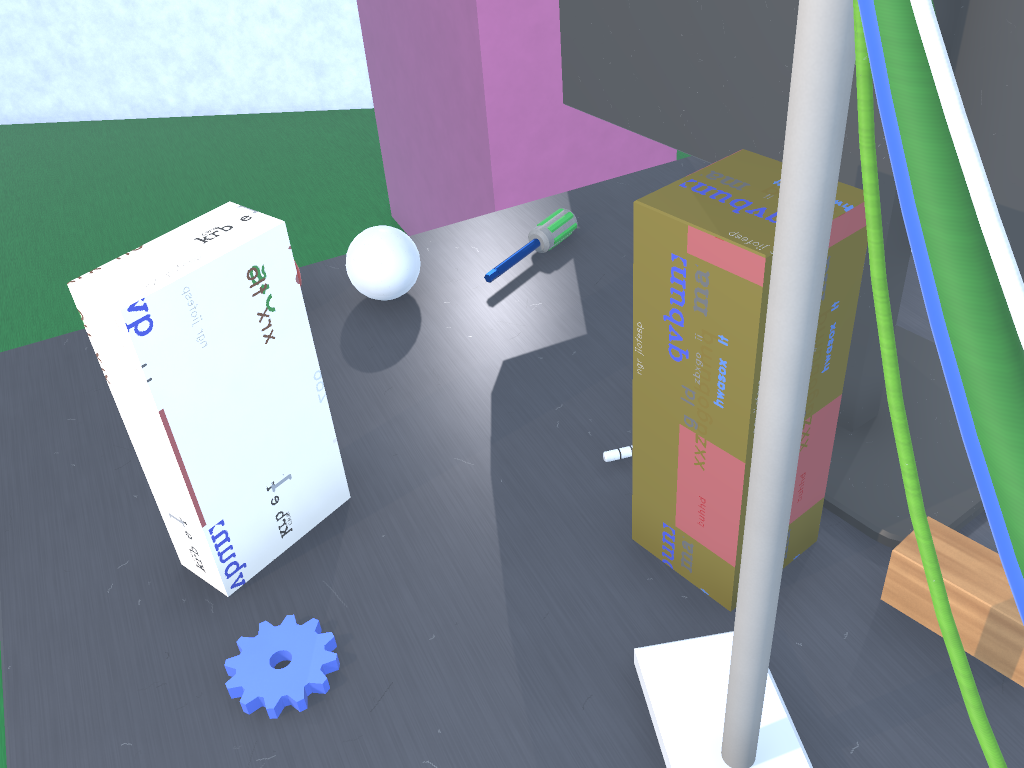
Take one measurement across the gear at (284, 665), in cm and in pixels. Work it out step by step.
True size ≈ 5.2 cm
Endpoints: (226, 682), (332, 652)
Size in the image = √((332 − 226)² + (682 − 652)²) = 110 px
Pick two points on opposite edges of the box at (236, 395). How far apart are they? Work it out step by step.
True size ≈ 9.9 cm
Endpoints: (131, 439), (317, 363)
Size in the image = √((317 − 131)² + (439 − 363)²) = 201 px
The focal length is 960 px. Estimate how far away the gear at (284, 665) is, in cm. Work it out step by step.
Distance = focal length × true size / size in the image = 960 × 5.2 / 110 = 45.4 cm
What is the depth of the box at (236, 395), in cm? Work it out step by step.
Distance = focal length × true size / size in the image = 960 × 9.9 / 201 = 47.3 cm
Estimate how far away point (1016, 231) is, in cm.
46.4
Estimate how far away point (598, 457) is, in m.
0.586
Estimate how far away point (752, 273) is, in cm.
37.1
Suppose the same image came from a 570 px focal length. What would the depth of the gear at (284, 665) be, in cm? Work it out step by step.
Distance = focal length × true size / size in the image = 570 × 5.2 / 110 = 26.9 cm
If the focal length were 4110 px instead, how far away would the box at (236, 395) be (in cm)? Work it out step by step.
Distance = focal length × true size / size in the image = 4110 × 9.9 / 201 = 202.4 cm
